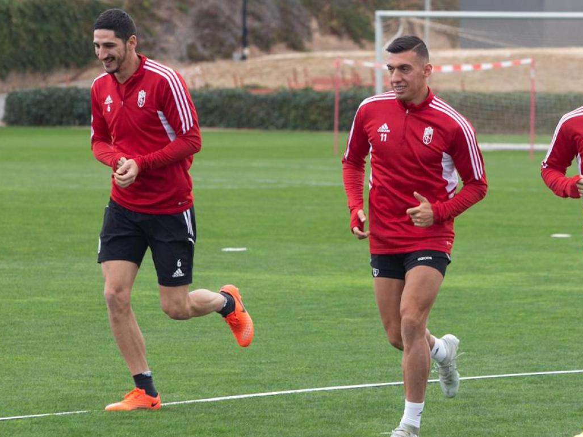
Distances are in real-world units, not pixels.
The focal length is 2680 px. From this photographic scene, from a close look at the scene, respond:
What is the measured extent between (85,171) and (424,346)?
45.0 m

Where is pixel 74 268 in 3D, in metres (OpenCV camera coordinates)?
(-2.29, 0.52, 28.28)

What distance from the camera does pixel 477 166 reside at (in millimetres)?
14150

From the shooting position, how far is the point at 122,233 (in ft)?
50.4

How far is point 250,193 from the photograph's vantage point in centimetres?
4845

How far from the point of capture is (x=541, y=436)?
14.0 m

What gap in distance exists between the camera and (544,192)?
50050 mm

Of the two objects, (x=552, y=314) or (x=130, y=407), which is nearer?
(x=130, y=407)

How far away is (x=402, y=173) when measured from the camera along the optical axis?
14.0 m

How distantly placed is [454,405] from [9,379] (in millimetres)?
2916

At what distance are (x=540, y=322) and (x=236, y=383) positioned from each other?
18.5ft

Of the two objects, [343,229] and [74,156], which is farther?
[74,156]

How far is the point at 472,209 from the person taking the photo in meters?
43.3

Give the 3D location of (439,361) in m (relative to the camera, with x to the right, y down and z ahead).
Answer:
(0.83, 0.80, 15.08)

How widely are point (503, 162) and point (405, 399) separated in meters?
53.5

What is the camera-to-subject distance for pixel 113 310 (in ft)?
49.9

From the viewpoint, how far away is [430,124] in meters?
14.0

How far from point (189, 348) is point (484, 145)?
60.7 meters

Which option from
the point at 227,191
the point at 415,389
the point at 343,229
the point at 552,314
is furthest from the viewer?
the point at 227,191

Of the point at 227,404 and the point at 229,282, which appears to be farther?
the point at 229,282

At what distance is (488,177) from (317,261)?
26.9m

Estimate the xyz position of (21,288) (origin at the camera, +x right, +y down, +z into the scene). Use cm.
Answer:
(-252, 65, 2511)

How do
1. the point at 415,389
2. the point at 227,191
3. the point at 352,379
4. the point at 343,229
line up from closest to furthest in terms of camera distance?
1. the point at 415,389
2. the point at 352,379
3. the point at 343,229
4. the point at 227,191
